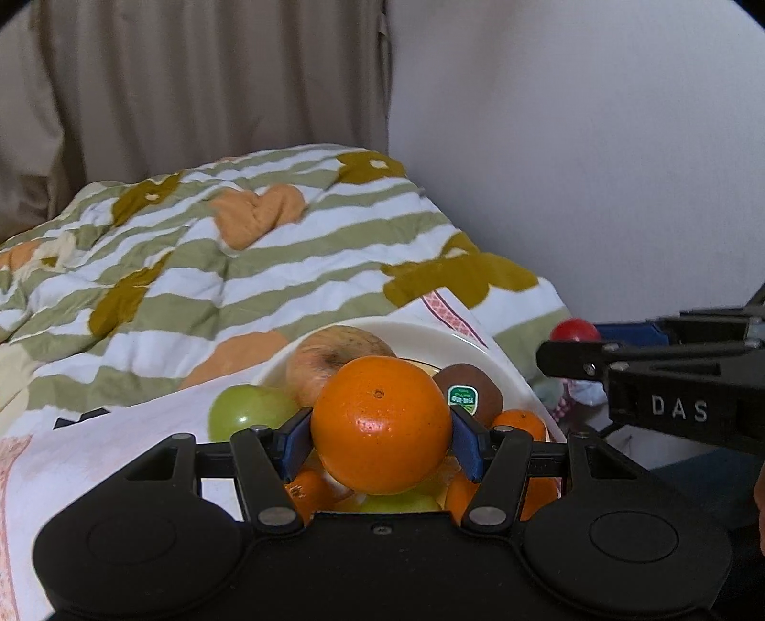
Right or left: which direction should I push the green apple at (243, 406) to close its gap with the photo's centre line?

right

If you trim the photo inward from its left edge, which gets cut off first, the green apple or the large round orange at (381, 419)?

the green apple

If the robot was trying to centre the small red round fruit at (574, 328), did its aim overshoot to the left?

yes

